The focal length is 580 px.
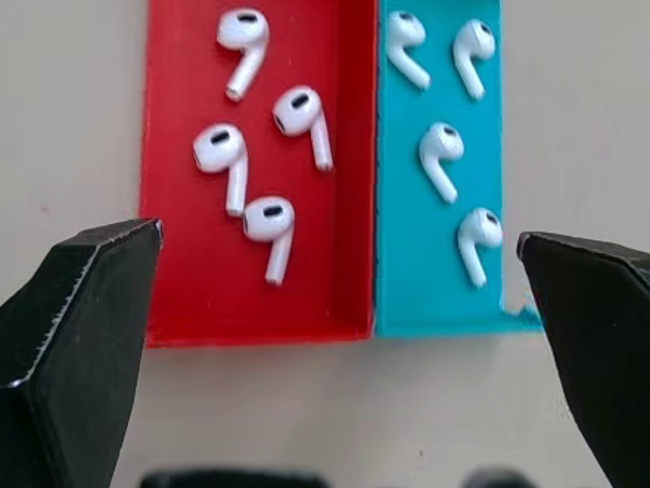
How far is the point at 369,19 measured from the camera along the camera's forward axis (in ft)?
0.65

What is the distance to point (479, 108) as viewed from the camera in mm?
242

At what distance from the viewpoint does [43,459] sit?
6.2cm

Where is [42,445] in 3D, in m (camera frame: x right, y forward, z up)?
(-0.030, 0.061, -0.021)

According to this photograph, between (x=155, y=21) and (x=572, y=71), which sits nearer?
(x=155, y=21)

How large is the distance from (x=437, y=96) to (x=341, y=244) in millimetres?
76

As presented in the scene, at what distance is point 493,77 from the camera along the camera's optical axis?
245mm

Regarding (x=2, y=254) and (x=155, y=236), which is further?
(x=2, y=254)

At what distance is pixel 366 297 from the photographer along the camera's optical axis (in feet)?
0.64

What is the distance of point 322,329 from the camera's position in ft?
0.66

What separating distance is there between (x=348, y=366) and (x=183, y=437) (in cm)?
6.4

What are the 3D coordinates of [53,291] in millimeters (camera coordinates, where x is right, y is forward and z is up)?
(-31, 67, -5)

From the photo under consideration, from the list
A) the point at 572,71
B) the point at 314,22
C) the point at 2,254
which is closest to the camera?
the point at 2,254

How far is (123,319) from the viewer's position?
0.08 metres

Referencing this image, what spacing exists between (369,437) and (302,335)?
0.06m

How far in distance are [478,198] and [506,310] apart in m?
0.05

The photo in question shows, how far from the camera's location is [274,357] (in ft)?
0.70

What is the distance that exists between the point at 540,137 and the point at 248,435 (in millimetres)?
172

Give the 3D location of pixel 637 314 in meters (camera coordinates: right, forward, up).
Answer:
(0.039, 0.074, -0.009)

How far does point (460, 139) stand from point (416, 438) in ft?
0.39

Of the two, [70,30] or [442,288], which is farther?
[442,288]

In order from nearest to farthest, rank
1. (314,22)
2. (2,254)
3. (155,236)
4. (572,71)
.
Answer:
(155,236) → (2,254) → (314,22) → (572,71)

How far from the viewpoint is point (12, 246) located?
18.3 cm
